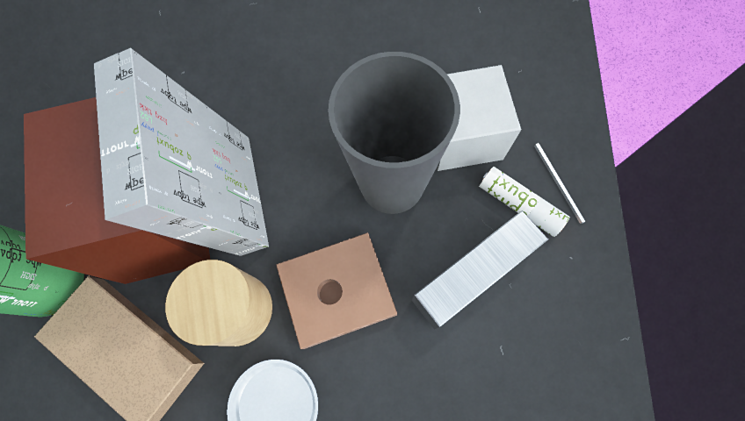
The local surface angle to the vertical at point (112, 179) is 77 deg.
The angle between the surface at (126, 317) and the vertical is 89 deg.
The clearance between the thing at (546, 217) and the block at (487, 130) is 0.008 m.
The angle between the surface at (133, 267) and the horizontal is 90 deg.
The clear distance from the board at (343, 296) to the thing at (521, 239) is 0.014 m.
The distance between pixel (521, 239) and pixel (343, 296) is 0.125 m.
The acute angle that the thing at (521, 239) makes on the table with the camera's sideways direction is 37 deg.
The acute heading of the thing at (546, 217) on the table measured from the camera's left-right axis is 38 deg.
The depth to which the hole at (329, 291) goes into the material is 0.013 m.
